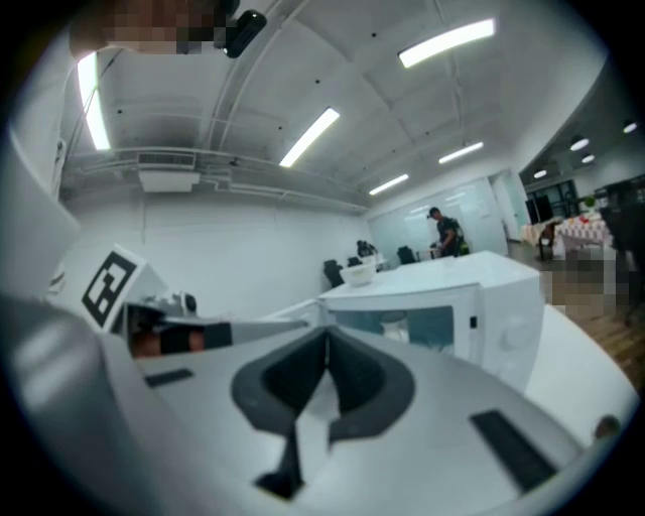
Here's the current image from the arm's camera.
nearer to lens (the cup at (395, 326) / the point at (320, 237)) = The cup at (395, 326)
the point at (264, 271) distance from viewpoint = 3.03 metres
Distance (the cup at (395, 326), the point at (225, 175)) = 3.13 metres
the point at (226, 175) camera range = 2.23 metres
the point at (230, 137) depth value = 2.15 metres
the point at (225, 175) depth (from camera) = 2.22 metres
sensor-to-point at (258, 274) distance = 2.94 metres
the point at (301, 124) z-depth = 2.38 metres
